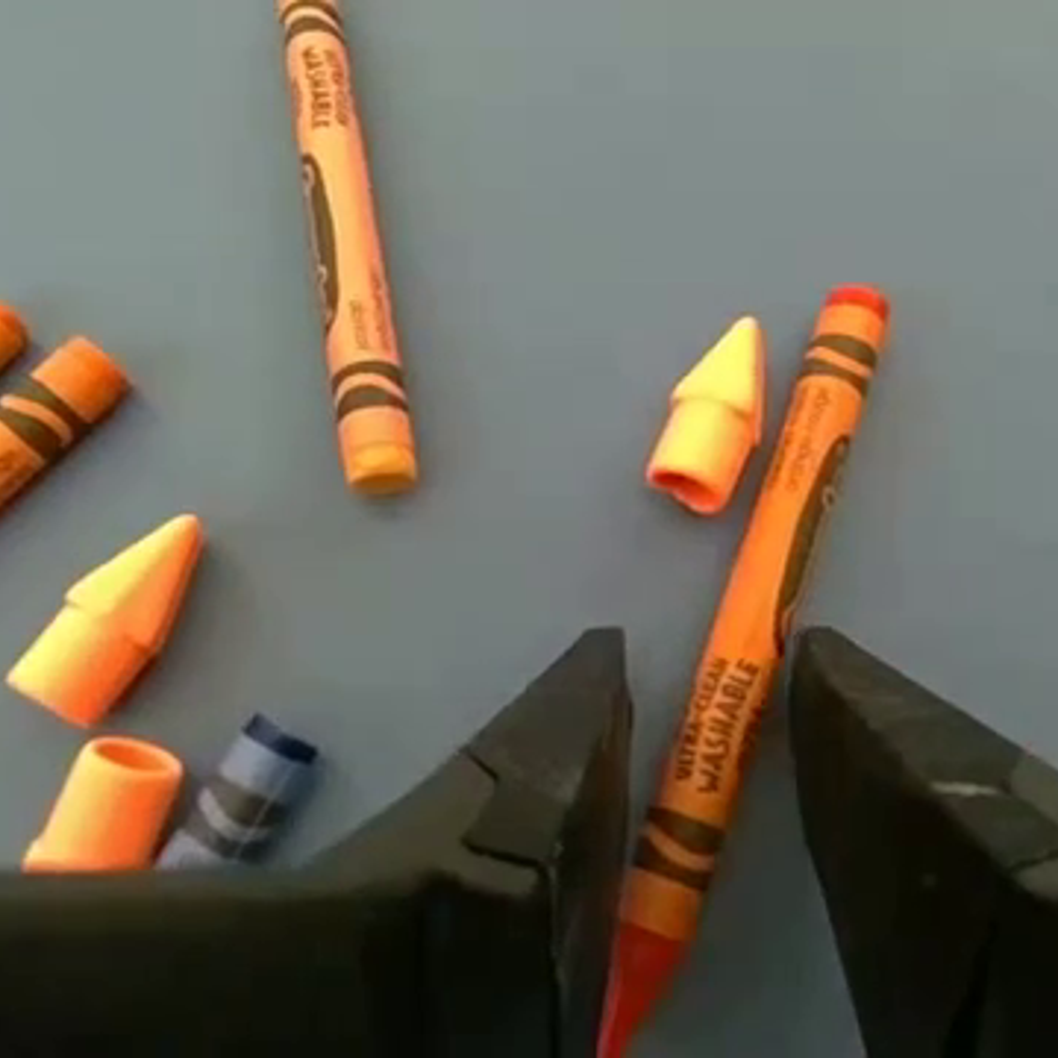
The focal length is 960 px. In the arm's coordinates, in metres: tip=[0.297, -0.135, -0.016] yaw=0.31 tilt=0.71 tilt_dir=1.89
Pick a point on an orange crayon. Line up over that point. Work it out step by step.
Orange crayon: at (745, 603)
Going straight down, the gripper lands at: (707, 688)
Offset right in the picture ~ 0.004 m
Offset up in the picture ~ 0.008 m
Picture right, in the arm's axes = (cos(yaw), sin(yaw)) = (cos(0.31), sin(0.31)) = (0.952, 0.305)
Picture up, in the arm's axes = (-sin(yaw), cos(yaw)) = (-0.305, 0.952)
Move = offset right * picture right + offset up * picture up = 0.004 * (0.952, 0.305) + 0.008 * (-0.305, 0.952) = (0.001, 0.009) m
New position = tip + move = (0.297, -0.135) + (0.001, 0.009) = (0.298, -0.126) m
Length of the move = sqrt(0.001**2 + 0.009**2) = 0.009 m
Lined up before the move (within 0.02 m)? 0.009 < 0.02, so yes
